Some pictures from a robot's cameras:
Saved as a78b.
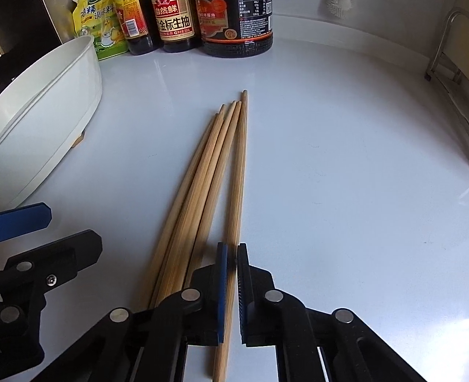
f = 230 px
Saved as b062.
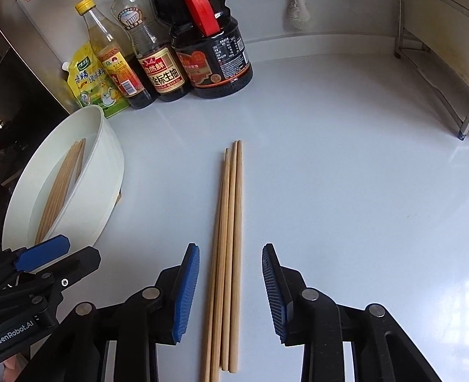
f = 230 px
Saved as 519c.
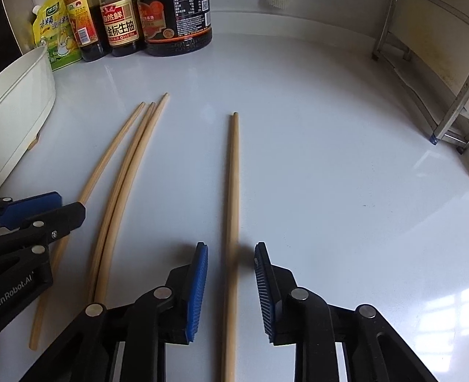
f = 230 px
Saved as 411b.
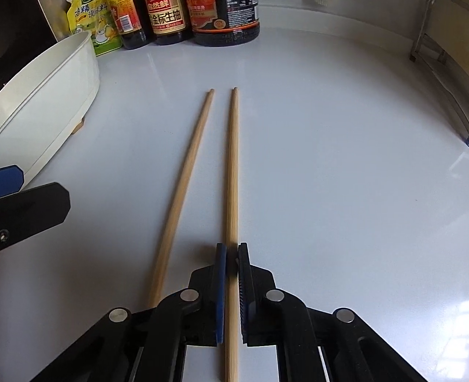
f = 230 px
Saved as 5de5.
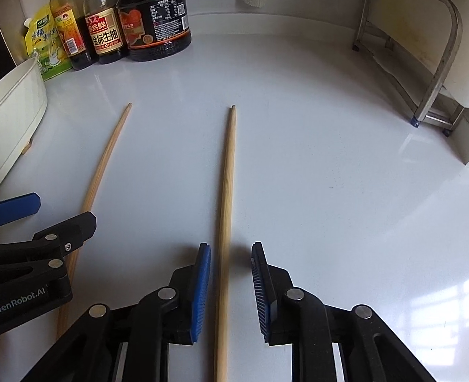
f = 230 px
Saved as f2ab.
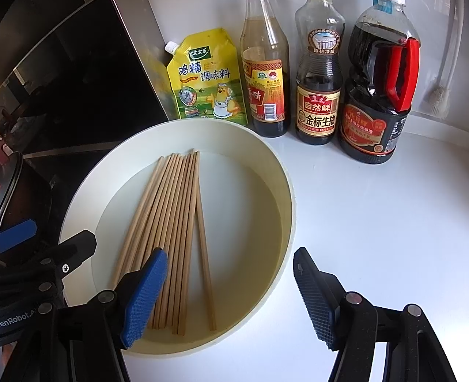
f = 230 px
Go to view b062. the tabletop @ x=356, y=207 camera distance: 7.4 inches
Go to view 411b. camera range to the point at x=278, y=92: 8.0 inches
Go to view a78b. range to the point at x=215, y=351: 4.0 inches
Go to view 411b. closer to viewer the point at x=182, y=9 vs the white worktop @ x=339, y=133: The white worktop @ x=339, y=133
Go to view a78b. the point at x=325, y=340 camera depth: 2.4 inches
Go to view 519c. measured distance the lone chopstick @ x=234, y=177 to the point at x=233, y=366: 4.7 inches
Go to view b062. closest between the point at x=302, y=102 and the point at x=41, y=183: The point at x=302, y=102
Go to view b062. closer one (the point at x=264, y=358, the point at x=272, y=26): The point at x=264, y=358
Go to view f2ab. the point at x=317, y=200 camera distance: 11.1 inches
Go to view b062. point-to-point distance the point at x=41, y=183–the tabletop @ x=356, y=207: 21.3 inches
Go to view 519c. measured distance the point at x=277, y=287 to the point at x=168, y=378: 3.3 inches
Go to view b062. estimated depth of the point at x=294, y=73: 12.4 inches
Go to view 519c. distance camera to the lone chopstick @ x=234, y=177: 6.1 inches
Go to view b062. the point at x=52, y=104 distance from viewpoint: 13.3 inches
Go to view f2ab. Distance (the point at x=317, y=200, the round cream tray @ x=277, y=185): 3.0 inches
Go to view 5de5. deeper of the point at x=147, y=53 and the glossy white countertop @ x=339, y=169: The point at x=147, y=53
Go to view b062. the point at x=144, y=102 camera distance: 14.8 inches
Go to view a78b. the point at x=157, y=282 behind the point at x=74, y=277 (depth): 1.7 inches
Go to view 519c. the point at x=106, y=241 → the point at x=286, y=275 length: 4.3 inches
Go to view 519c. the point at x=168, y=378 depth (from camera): 3.4 inches
